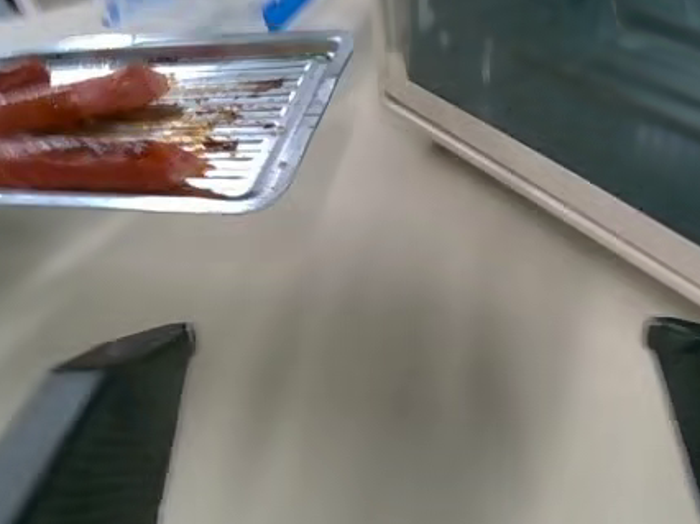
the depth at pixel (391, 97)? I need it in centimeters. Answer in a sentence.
Pixel (391, 97) sits about 39.0cm away.

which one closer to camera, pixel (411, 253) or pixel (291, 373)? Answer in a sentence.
That's pixel (291, 373).

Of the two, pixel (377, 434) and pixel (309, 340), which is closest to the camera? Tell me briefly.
Pixel (377, 434).

